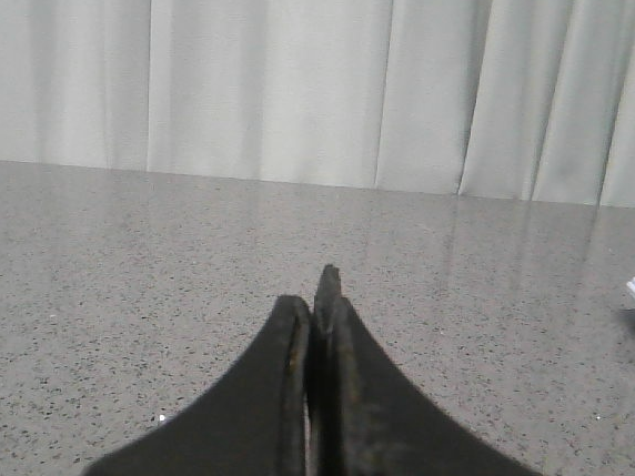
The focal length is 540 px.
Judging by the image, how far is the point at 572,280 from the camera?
0.481m

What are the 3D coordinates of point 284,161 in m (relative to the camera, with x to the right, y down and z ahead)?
(-0.045, -0.106, 0.748)

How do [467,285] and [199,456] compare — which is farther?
[467,285]

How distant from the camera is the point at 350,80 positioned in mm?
702

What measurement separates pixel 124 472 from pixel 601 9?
780 mm

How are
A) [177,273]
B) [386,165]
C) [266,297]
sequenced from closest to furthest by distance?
[266,297]
[177,273]
[386,165]

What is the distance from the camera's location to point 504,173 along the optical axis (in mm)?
744

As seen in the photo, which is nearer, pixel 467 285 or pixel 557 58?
pixel 467 285

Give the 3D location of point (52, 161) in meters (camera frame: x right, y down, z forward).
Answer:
(-0.363, -0.105, 0.749)

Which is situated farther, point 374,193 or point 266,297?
point 374,193

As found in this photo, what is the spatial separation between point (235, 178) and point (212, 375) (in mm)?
484

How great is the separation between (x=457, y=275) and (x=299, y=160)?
340mm

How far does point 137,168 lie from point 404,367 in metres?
0.550

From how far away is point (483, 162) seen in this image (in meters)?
0.739

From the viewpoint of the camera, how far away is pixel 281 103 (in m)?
0.717

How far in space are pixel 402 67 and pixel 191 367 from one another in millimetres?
515

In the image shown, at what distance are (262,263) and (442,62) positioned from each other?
39.3 cm

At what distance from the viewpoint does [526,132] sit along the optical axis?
2.373 ft

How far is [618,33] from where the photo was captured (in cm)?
68.3

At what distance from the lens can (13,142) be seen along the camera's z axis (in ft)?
2.420

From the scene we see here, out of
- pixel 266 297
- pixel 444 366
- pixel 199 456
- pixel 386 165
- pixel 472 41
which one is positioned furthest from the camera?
pixel 386 165

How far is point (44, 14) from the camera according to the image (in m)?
0.676

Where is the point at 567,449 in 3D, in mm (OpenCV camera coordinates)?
(120, 102, 269)
